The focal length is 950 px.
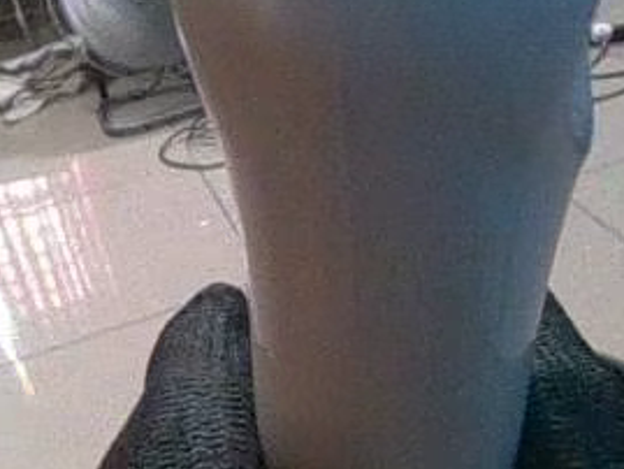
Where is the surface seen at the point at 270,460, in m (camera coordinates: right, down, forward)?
(-0.003, 0.016, 0.067)

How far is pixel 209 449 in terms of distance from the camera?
6.4cm

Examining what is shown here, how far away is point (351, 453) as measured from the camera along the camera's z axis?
0.063m

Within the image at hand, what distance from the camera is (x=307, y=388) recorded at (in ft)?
0.204

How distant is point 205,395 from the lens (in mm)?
70

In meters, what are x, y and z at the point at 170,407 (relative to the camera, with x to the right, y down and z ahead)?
(-0.011, 0.013, 0.069)

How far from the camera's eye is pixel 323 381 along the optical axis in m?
0.061

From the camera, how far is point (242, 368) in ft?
0.241

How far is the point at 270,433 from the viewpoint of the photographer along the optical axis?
0.219 feet

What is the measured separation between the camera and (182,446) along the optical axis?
0.064 metres

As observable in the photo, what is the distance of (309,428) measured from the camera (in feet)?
0.207
